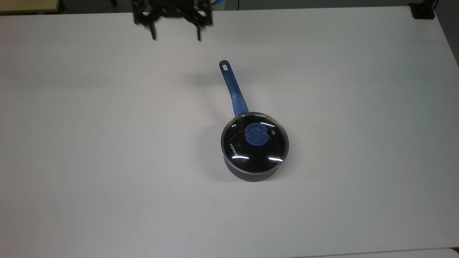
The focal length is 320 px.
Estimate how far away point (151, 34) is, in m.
0.65
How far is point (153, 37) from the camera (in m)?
0.66
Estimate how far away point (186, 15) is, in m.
0.60
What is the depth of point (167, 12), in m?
0.60
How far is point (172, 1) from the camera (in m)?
0.55
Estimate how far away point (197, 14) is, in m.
0.63
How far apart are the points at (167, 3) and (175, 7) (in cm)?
4.1
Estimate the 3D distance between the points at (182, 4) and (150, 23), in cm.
8.1
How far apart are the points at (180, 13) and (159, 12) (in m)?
0.04
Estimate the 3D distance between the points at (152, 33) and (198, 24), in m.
0.10
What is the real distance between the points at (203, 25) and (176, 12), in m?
0.07
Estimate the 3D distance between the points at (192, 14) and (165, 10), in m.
0.06
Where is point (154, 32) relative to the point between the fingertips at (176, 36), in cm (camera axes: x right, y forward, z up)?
-4.2, -2.0, 0.2
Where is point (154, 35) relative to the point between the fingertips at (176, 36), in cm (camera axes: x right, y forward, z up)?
-4.3, -1.9, -0.3
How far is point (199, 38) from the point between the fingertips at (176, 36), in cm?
5.1
